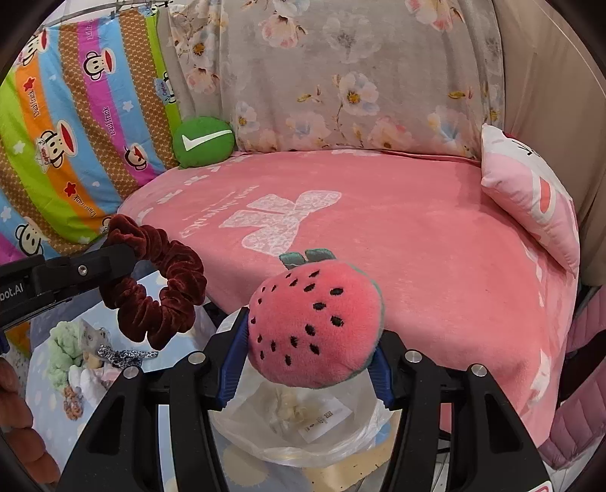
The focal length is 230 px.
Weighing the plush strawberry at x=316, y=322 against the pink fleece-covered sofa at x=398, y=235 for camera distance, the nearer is the plush strawberry.
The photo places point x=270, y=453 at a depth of 18.1 cm.
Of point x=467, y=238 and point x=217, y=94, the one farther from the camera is point x=217, y=94.
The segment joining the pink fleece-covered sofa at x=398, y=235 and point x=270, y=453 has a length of 39.7 cm.
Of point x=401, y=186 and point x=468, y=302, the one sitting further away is point x=401, y=186.
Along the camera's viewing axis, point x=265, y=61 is 71.3 cm out.
